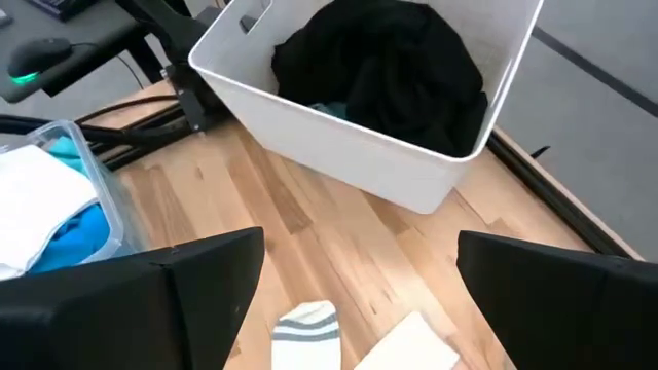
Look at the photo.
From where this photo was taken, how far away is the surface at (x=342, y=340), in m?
0.443 m.
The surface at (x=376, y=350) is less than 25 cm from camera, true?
No.
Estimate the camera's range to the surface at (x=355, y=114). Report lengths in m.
0.414 m.
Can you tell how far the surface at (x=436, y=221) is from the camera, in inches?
20.2 in.
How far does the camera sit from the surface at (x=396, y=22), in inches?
14.1 in.
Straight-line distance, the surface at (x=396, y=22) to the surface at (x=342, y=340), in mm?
394 mm.
